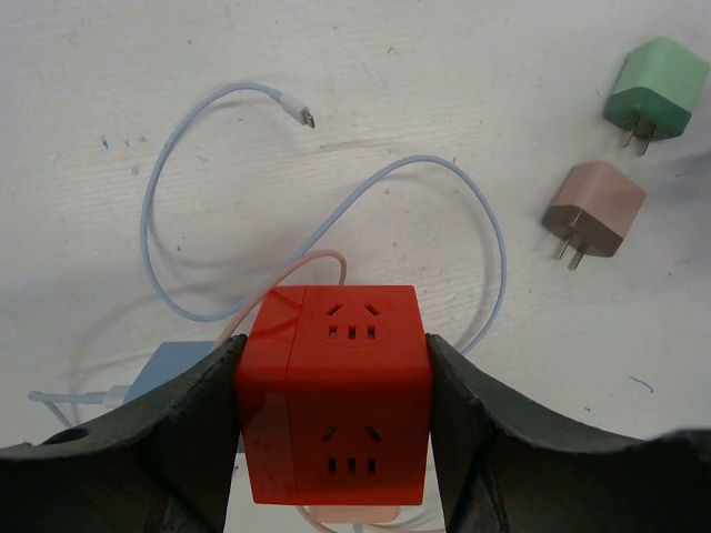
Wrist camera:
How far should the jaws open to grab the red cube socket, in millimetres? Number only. 56
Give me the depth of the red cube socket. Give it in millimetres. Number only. 124
